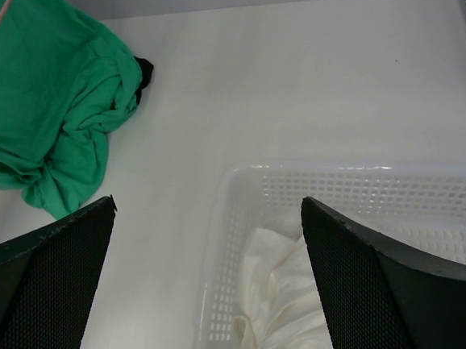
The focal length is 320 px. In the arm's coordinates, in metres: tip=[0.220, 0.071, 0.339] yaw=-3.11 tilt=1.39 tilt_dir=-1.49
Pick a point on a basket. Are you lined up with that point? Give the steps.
Basket: at (418, 204)
Spot straight below the gripper: (265, 279)
Offset right in the image ≈ 0.195 m
Offset up in the image ≈ 0.083 m
Image right, in the arm's axes = (cos(yaw), sin(yaw)) = (cos(-3.11), sin(-3.11)) = (-1.000, -0.032)
Image up, in the arm's axes = (-sin(yaw), cos(yaw)) = (0.032, -1.000)
Move = offset right × image right + offset up × image up = 0.195 × (-1.000, -0.032) + 0.083 × (0.032, -1.000) = (-0.192, -0.089) m
Target = tip + move = (0.220, 0.071) + (-0.192, -0.089) = (0.028, -0.018) m
Length of the move = √((-0.192)² + (-0.089)²) = 0.212 m
Lined up (within 0.02 m)? 0.212 ≥ 0.02, so no
